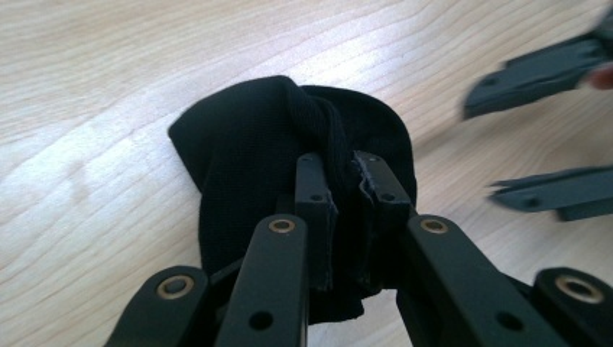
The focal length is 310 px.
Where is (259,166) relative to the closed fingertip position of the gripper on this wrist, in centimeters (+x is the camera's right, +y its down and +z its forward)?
(-2.4, -0.4, -1.5)

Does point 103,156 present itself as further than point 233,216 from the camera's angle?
Yes

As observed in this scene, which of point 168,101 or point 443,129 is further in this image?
point 443,129

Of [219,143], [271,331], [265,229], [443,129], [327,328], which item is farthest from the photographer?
[443,129]

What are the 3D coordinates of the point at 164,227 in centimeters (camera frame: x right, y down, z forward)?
(-5.7, 2.2, 12.5)

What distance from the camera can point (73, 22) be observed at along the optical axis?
0.123 meters

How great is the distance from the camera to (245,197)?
97mm

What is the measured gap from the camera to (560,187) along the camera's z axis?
0.336 feet

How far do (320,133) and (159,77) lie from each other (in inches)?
3.08

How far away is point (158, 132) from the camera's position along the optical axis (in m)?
0.128

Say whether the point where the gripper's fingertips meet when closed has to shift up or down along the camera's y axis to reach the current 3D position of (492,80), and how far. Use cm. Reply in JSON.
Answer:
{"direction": "up", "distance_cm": 3.5}

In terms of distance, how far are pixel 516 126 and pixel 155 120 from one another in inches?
7.52

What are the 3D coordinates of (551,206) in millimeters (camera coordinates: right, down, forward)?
(82, 11, 104)

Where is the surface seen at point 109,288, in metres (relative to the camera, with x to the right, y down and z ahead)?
(-0.074, 0.043, 0.117)

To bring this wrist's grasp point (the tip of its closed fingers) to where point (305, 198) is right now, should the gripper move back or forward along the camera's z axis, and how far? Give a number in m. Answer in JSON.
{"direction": "back", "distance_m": 0.037}

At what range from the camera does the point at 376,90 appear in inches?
6.20

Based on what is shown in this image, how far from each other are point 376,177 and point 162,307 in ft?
0.188

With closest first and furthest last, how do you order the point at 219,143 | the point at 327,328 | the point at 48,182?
the point at 219,143
the point at 48,182
the point at 327,328

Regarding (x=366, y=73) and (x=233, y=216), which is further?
(x=366, y=73)

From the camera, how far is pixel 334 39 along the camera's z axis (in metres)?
0.154

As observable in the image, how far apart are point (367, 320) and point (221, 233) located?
8.6 centimetres

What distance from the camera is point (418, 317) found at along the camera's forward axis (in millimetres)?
66

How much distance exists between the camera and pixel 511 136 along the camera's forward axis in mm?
178

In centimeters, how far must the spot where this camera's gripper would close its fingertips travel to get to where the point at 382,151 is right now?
2.3

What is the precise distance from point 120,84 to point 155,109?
0.016 m

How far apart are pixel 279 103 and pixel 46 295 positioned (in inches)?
4.27

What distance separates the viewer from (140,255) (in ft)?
0.399
